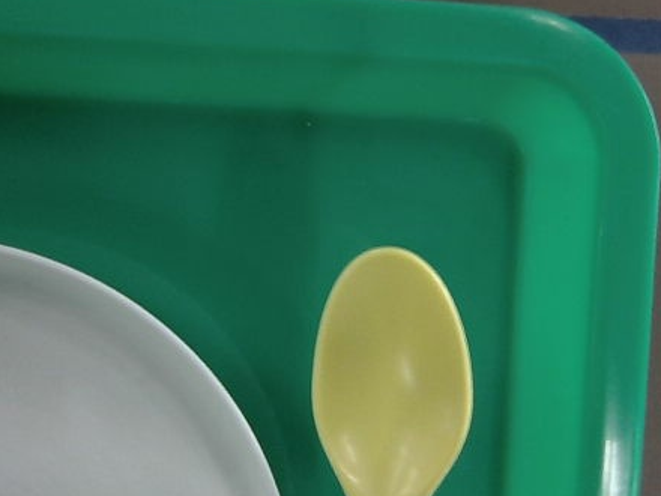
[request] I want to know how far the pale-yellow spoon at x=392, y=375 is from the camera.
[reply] 154mm
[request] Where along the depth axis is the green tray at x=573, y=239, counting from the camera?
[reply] 183mm
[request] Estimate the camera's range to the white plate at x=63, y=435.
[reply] 191mm
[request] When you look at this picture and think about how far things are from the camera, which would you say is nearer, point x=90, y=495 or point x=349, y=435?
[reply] point x=349, y=435
